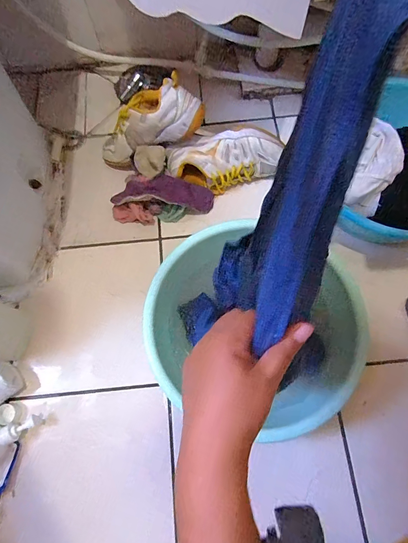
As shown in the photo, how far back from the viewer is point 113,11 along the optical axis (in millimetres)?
771

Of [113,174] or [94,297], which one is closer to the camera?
[94,297]

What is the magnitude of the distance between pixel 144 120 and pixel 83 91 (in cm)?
36.7

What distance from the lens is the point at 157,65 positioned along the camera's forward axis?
860 millimetres

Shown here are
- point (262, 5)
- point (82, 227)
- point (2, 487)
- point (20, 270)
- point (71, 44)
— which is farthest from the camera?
point (71, 44)

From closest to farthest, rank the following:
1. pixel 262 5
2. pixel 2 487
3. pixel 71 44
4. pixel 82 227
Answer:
pixel 262 5 < pixel 2 487 < pixel 82 227 < pixel 71 44

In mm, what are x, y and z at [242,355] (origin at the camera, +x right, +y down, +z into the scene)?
(30, 67, 248)

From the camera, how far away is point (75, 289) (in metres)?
0.699

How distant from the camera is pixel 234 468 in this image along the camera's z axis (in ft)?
0.730

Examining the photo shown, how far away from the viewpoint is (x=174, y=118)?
0.624m

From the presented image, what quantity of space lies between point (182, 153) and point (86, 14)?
44.9 centimetres

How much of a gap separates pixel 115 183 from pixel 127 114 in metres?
0.173

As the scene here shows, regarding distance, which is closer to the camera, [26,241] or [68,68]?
[26,241]

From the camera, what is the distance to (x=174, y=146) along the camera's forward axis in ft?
2.271

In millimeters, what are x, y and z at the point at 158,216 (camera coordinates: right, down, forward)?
(-106, -124, 721)

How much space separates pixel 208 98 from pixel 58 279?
23.86 inches

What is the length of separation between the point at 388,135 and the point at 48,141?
771 mm

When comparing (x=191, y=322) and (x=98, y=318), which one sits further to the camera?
(x=98, y=318)

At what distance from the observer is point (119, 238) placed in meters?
0.712

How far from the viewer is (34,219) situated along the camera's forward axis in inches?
27.53

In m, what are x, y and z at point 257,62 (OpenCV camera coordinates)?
(0.136, -0.535, 0.822)

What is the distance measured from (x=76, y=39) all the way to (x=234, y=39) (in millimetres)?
432

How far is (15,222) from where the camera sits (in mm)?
670
